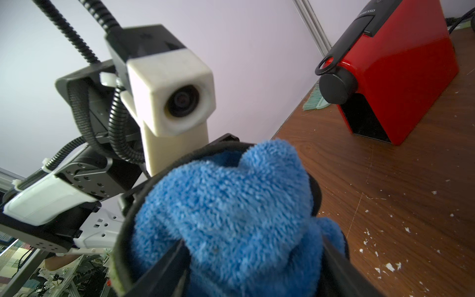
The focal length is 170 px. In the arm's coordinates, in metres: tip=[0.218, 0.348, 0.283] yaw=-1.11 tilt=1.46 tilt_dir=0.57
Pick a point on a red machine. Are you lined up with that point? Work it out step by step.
Red machine: at (388, 70)
Going straight down, the gripper lands at: (244, 244)
Offset right in the image ~ 0.193 m
Offset up in the image ~ 0.239 m
Image right, in the arm's axes = (cos(yaw), sin(yaw)) = (cos(-1.11), sin(-1.11)) = (0.445, -0.896)
Image up, in the arm's axes = (-sin(yaw), cos(yaw)) = (0.896, 0.445)
Move = offset right * image right + offset up * image up = 0.193 * (0.445, -0.896) + 0.239 * (0.896, 0.445) = (0.300, -0.067) m
Target = tip + move = (0.218, 0.348) + (0.300, -0.067) = (0.518, 0.281) m
Length of the move = sqrt(0.300**2 + (-0.067)**2) = 0.307 m
Lined up (within 0.02 m)? 0.307 >= 0.02, so no
